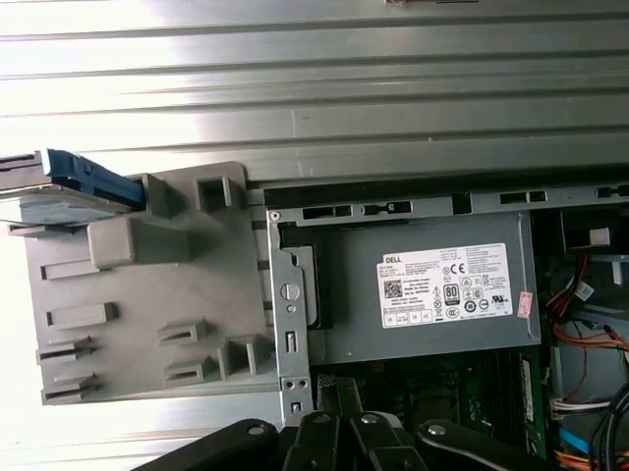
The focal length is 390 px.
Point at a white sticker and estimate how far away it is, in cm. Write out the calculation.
Position in the image: (457, 284)
Edges: (380, 292), (508, 279)
Span in pixels = √((508 − 380)² + (292 − 279)²) = 129 px
Real span ≈ 7.6 cm
Depth = focal length × real span ÷ span in pixels = 390 × 7.6 ÷ 129 = 23.0 cm
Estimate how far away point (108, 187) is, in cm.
28.1
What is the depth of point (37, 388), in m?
0.37
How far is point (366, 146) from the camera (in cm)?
38.5
